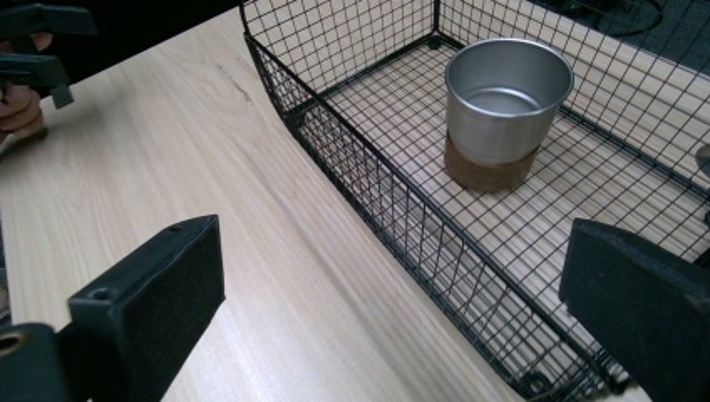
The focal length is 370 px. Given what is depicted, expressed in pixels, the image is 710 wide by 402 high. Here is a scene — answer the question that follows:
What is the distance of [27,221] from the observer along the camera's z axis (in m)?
0.345

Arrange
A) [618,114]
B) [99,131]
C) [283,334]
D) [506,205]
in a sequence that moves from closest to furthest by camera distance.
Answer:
[283,334]
[506,205]
[618,114]
[99,131]

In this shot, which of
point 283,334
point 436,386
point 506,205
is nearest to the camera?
point 436,386

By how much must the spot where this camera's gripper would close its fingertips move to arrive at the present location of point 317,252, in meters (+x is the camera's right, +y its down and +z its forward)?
(-0.038, 0.034, 0.173)

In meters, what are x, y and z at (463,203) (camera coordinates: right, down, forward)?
(0.086, 0.002, 0.288)

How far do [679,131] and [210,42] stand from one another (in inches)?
20.21

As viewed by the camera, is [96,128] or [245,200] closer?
[245,200]

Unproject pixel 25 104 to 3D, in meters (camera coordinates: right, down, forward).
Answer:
(-0.343, -0.100, 0.377)

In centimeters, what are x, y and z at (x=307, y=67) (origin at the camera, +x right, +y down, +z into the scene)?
(-5.4, -15.3, 41.7)

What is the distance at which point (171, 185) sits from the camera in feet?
1.135

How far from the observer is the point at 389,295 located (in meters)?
0.258

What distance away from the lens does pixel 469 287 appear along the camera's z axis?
0.251 meters

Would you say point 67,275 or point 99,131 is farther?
point 99,131

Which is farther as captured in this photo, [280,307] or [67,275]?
[67,275]

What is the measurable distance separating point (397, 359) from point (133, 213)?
267mm

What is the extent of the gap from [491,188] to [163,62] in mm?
433

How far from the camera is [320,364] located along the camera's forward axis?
239mm

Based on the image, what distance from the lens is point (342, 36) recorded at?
0.442 meters

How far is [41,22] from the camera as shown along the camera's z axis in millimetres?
355

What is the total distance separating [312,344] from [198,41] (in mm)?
431

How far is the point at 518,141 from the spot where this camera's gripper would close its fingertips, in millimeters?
161

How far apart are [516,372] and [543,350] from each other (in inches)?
0.88

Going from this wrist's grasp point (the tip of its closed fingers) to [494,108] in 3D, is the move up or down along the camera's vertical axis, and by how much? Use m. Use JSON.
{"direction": "up", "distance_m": 0.081}

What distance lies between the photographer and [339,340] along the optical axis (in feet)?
0.806

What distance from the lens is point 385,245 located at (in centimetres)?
27.4

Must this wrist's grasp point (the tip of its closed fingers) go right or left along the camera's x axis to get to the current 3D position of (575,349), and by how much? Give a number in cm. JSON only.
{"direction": "right", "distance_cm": 7.3}

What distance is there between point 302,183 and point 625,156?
0.269m
